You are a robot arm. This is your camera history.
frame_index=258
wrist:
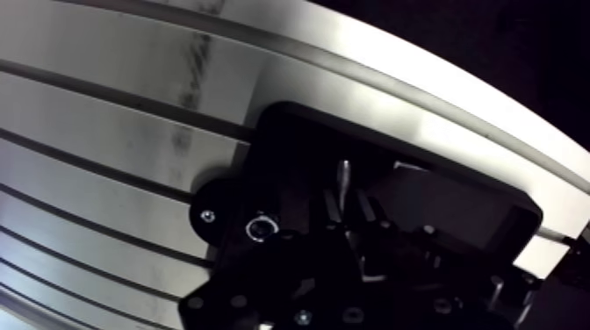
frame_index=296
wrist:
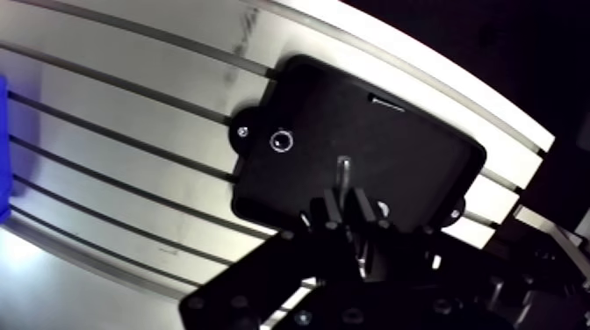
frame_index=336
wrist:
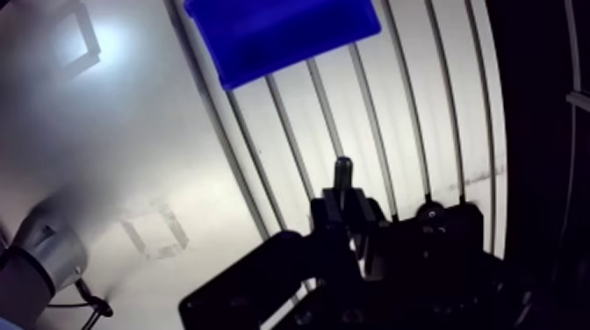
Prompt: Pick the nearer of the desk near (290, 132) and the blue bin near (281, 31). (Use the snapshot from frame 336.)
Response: The blue bin.

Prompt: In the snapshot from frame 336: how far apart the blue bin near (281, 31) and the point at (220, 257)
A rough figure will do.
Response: ~13 inches.

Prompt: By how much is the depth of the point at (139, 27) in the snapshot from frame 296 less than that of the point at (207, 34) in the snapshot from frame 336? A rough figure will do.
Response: 3 inches.

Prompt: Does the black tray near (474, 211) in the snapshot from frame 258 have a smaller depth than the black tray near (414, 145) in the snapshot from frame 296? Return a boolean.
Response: True

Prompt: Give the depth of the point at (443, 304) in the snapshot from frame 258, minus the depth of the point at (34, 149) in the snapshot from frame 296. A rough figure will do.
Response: -8 inches.

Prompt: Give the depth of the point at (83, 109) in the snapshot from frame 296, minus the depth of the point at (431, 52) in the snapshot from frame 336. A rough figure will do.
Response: -3 inches.

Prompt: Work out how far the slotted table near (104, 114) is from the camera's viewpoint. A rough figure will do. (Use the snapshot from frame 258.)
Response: ~7 inches.

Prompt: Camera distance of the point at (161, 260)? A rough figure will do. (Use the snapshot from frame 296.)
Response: ~14 inches.

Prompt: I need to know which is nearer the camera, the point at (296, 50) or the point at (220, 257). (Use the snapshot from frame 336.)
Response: The point at (296, 50).

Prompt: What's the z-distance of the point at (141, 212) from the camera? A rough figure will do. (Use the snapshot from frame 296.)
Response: ~12 inches.

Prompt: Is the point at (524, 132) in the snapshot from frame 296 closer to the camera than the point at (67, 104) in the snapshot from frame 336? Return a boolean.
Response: True

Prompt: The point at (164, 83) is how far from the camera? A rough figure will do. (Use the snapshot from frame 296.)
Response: ~10 inches.

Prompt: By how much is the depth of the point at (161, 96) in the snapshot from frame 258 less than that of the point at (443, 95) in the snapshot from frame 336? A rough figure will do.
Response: 8 inches.

